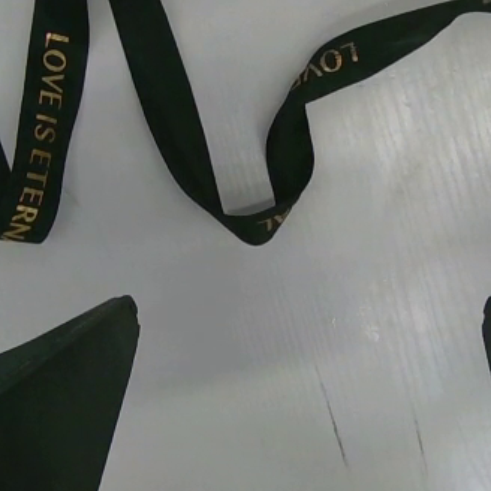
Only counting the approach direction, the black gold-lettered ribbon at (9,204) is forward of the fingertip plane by 9 cm.
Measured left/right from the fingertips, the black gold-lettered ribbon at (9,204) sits 13 cm to the left.
